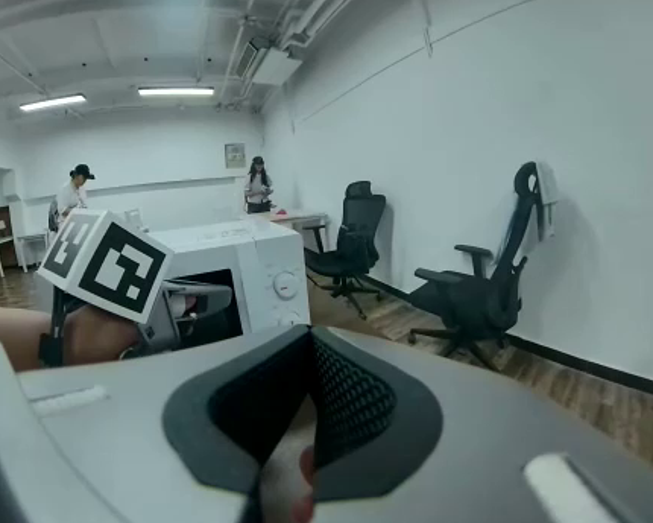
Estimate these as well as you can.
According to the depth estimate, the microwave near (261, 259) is 37.3 centimetres from the camera.
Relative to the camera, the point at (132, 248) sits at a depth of 13.7 centimetres.
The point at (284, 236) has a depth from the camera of 38.1 centimetres.
